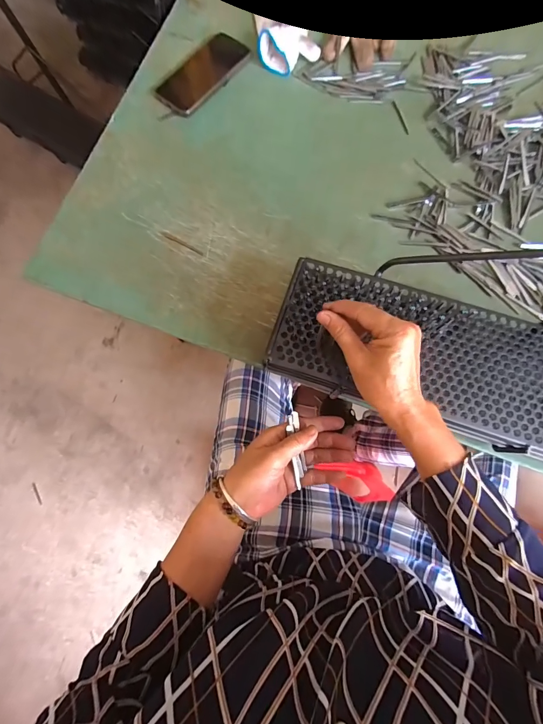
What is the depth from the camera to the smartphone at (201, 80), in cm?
56.1
